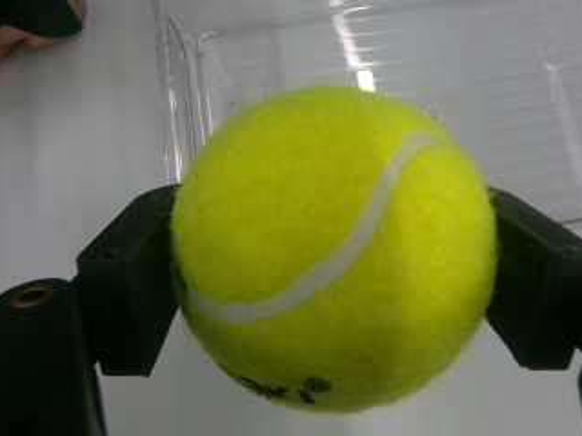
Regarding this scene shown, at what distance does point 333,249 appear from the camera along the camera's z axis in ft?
0.206

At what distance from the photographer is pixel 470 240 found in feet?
0.228

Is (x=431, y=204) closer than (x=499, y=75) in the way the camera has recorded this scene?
Yes

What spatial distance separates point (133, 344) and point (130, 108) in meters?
0.201

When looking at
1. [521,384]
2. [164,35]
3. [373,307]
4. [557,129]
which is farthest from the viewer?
[164,35]

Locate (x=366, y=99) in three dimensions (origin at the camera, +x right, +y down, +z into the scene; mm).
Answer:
(14, -23, 76)

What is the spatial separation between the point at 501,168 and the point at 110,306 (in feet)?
0.718

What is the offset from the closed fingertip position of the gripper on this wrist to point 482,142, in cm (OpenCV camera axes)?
(10.1, -5.0, 11.3)

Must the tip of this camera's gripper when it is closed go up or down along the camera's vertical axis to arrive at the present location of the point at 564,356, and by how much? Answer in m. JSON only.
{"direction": "down", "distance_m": 0.020}

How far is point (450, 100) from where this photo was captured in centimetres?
23.2

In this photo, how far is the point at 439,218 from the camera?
6.7 centimetres

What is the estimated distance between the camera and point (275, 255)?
0.065m

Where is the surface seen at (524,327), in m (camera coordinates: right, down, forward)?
(0.046, 0.022, 0.077)

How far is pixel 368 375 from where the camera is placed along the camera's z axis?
6.4cm

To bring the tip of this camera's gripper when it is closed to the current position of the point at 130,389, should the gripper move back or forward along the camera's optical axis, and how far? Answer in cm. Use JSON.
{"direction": "forward", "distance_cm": 9.7}

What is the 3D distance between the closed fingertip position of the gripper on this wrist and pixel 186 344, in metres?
0.134

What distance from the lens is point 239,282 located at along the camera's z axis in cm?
6.7

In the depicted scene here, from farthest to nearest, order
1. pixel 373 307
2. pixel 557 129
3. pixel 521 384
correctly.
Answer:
1. pixel 557 129
2. pixel 521 384
3. pixel 373 307

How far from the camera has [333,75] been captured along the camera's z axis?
237 mm

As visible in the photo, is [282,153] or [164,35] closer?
[282,153]

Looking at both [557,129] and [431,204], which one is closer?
[431,204]

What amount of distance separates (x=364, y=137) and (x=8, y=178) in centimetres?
24.7

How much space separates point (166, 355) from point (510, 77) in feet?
0.831

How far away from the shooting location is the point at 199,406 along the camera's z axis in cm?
20.6

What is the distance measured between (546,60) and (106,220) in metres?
0.276

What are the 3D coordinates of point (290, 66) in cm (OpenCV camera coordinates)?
(0.0, -9.2, 23.9)

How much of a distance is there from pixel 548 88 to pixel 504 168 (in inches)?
2.28
